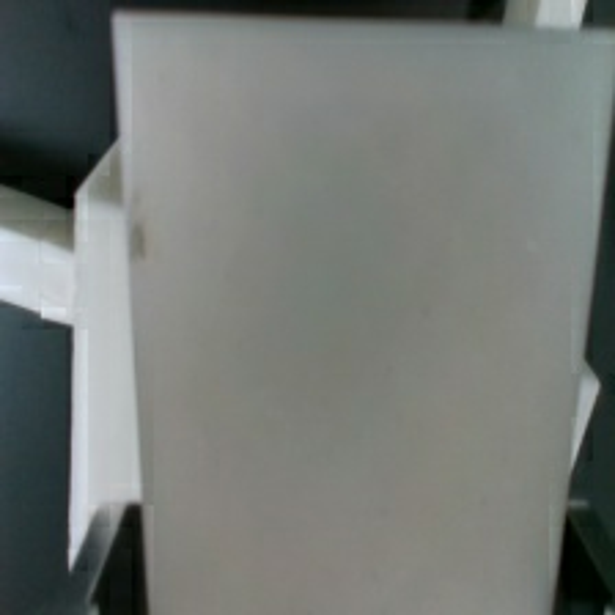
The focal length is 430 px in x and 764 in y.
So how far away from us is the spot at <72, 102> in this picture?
Close to 0.21m.
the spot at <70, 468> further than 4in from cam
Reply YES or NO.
YES
